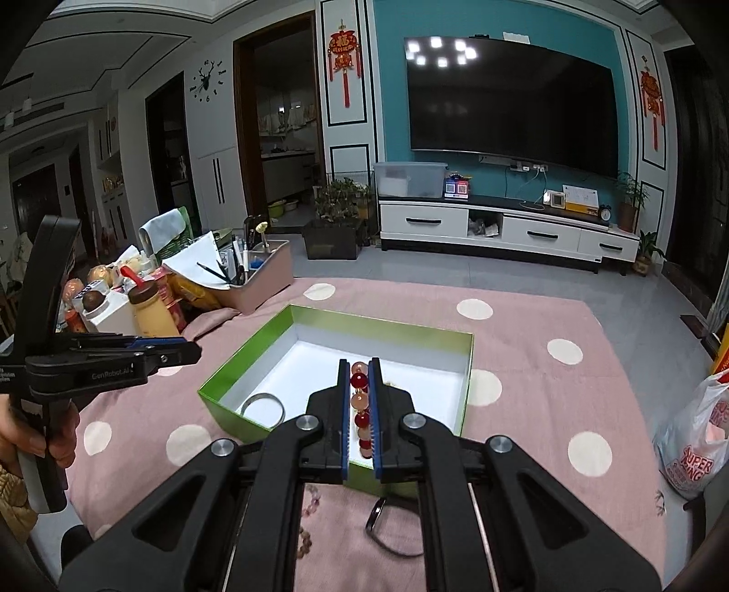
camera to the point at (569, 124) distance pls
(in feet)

around 4.2 feet

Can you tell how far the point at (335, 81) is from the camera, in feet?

around 5.6 feet

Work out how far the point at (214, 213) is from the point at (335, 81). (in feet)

around 6.3 feet

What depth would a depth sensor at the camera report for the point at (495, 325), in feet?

around 1.5 feet

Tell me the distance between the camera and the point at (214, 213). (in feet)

around 8.9 feet

